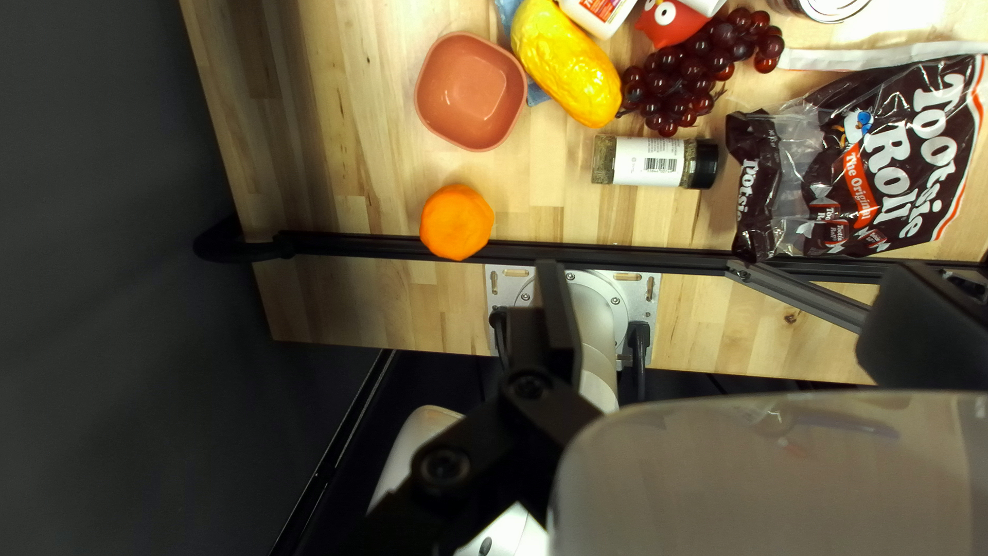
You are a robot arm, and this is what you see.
the pink dish at (471, 90) measured width (cm): 9.5
